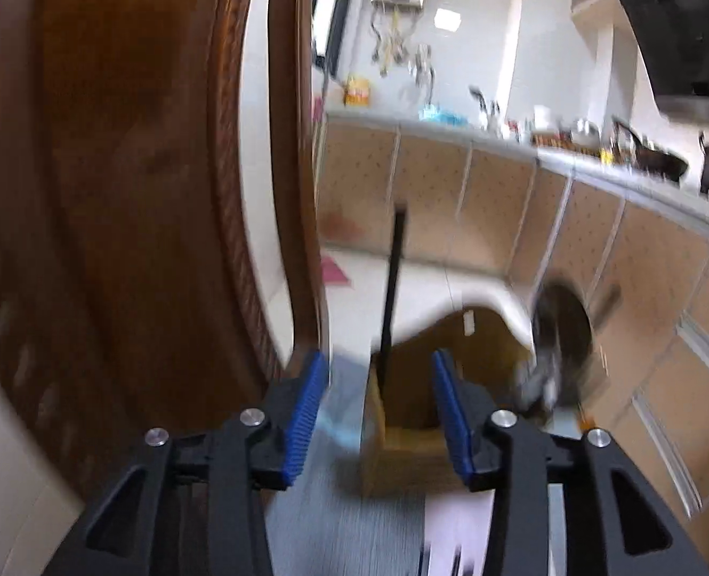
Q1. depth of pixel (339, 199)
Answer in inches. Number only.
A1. 68

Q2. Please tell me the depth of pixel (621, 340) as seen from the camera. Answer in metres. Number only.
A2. 0.71

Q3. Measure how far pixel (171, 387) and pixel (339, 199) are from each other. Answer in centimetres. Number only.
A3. 169

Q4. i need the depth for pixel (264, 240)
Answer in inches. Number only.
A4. 44

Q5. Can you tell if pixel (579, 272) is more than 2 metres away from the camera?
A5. No.

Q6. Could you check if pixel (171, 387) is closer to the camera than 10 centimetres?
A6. No.

